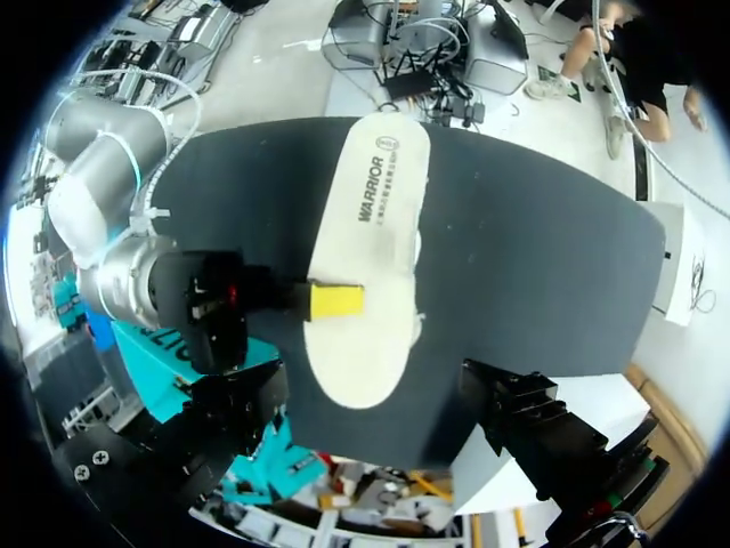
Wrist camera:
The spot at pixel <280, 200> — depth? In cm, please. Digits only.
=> 31.9
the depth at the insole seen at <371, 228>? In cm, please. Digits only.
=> 16.9
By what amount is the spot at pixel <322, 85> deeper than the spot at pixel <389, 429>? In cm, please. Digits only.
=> 46.7
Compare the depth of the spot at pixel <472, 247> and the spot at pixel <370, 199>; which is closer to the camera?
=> spot at pixel <370, 199>
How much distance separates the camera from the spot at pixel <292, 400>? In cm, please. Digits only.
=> 42.6
